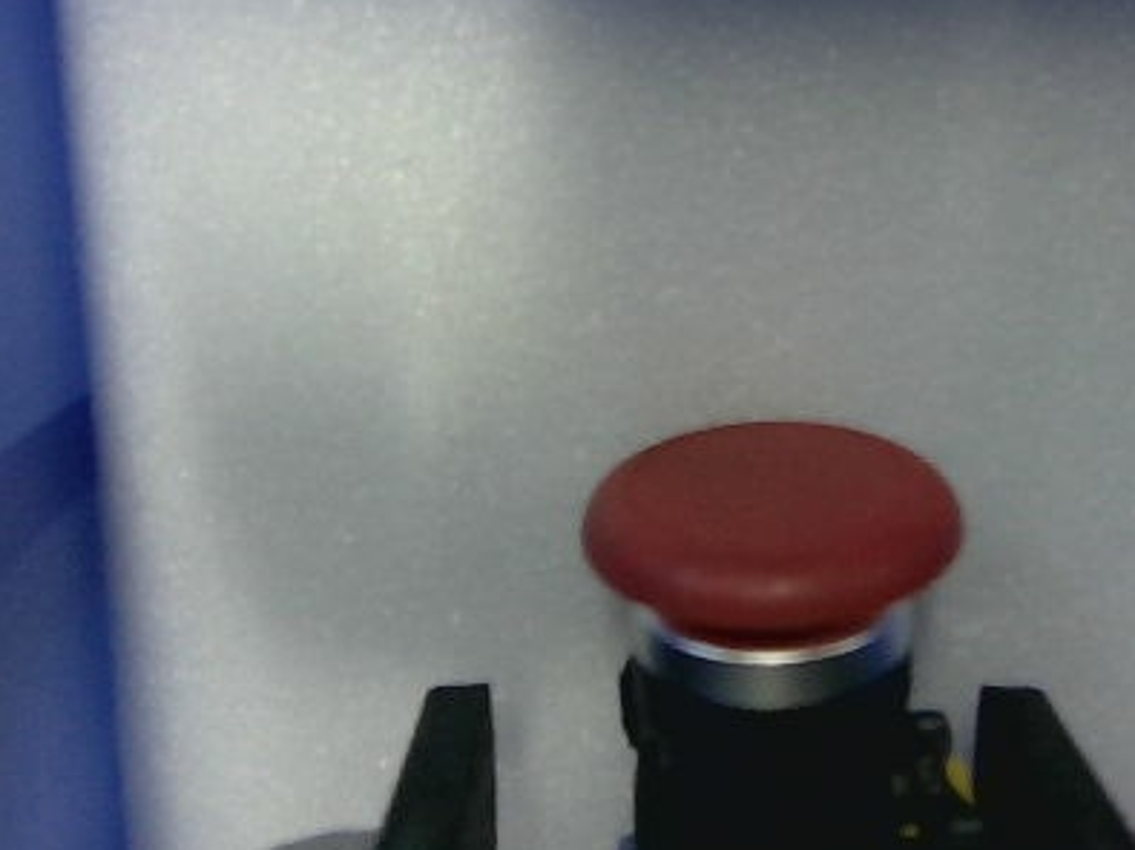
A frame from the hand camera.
Prompt: Is the breadth of the red button smaller than 0.02 metres? Reply YES or NO.
Response: NO

